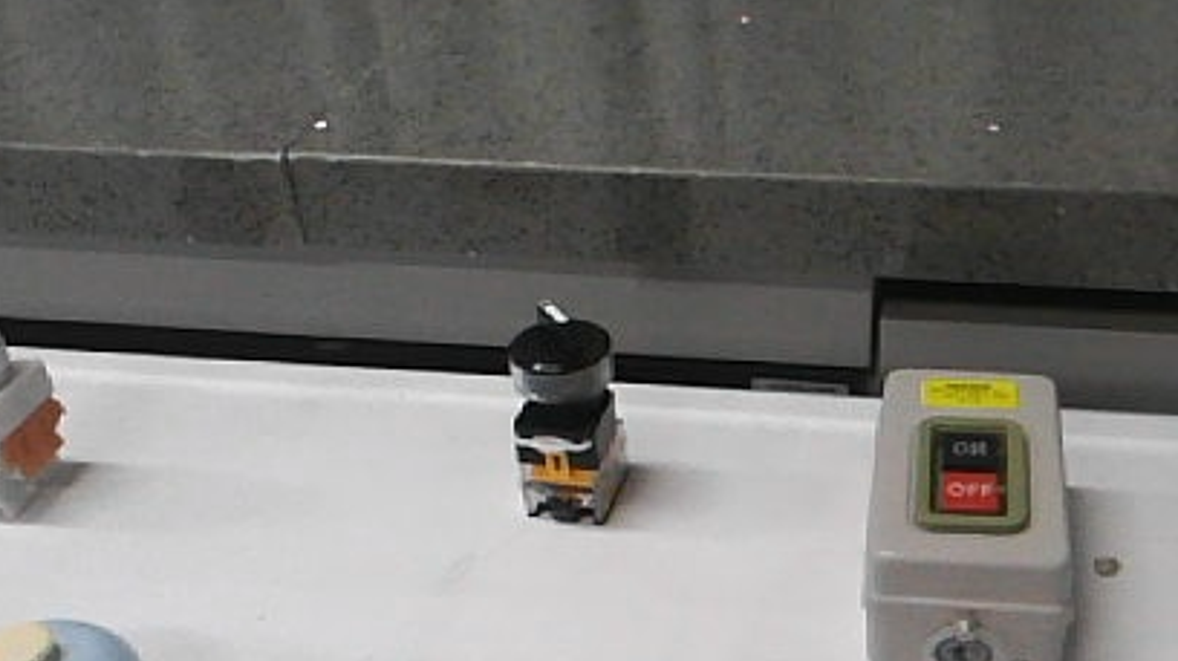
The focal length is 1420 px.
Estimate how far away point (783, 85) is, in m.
0.574
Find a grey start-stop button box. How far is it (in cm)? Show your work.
Pixel: (965, 593)
Opposite edges: (870, 523), (1068, 535)
Size in pixels = √((1068 - 870)² + (535 - 523)²) = 198 px
True size ≈ 5.6 cm
Distance = focal length × true size / size in pixels = 1420 × 5.6 / 198 = 40.2 cm
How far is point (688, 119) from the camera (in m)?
0.546
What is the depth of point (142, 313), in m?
0.602
